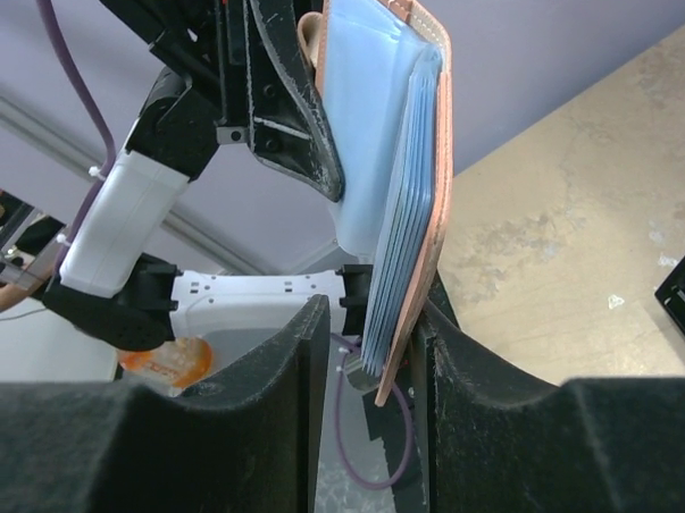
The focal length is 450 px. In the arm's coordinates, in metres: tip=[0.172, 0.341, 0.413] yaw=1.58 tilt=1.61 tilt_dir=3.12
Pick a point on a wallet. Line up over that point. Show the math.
Wallet: at (404, 181)
Where the gripper would land: (626, 510)
Error right in the picture ≈ 0.040 m (as if seen from straight overhead; perspective puts the point's pixel left of the landing spot)
Error up in the picture ≈ -0.008 m (as if seen from straight overhead; perspective puts the point's pixel above the landing spot)
Picture right, in the arm's axes = (cos(yaw), sin(yaw)) = (cos(1.58), sin(1.58)) = (-0.009, 1.000)
Picture up, in the arm's axes = (-sin(yaw), cos(yaw)) = (-1.000, -0.009)
Move = error right · picture right + error up · picture up = 0.040 · (-0.009, 1.000) + (-0.008) · (-1.000, -0.009) = (0.008, 0.040) m
Target = tip + move = (0.172, 0.341) + (0.008, 0.040) = (0.180, 0.381) m
Length of the move = √(0.008² + 0.040²) = 0.041 m
Lined up already (within 0.02 m)? 0.041 ≥ 0.02, so no
